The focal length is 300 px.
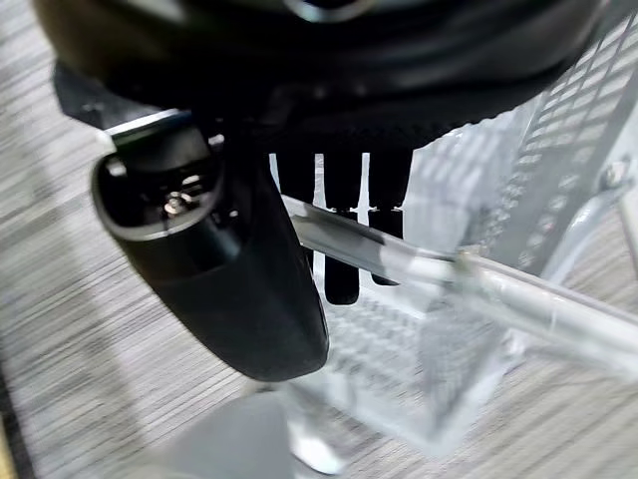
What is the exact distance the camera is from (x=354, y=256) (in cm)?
11.5

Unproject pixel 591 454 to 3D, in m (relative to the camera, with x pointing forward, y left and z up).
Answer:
(0.561, -0.511, -0.388)

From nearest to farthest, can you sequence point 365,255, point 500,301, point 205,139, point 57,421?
point 205,139 < point 365,255 < point 500,301 < point 57,421

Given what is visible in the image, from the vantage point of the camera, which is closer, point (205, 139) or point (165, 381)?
point (205, 139)

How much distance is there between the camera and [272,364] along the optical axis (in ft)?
0.272

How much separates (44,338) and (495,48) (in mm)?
870

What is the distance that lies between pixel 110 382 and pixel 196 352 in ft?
0.612

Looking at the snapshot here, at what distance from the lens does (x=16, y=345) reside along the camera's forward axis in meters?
0.625

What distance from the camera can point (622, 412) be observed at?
1.877 feet

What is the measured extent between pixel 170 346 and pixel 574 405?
80.0 centimetres

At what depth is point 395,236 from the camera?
0.385 ft

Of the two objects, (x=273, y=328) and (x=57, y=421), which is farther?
(x=57, y=421)

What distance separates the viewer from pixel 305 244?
0.113 meters

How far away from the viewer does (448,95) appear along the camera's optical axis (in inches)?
2.19

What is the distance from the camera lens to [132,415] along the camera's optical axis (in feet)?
1.967

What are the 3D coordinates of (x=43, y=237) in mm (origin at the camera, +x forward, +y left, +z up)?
(667, 614, 25)

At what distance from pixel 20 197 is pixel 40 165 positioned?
0.278 feet

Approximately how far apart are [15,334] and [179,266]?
0.866 meters

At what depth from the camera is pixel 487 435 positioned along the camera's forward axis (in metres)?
0.554

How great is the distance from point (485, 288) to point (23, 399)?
877 mm

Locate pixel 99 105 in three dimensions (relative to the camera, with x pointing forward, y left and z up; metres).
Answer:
(0.050, 0.036, 0.024)

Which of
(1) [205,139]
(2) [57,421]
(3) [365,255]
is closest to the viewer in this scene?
(1) [205,139]

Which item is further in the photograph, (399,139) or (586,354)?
(586,354)
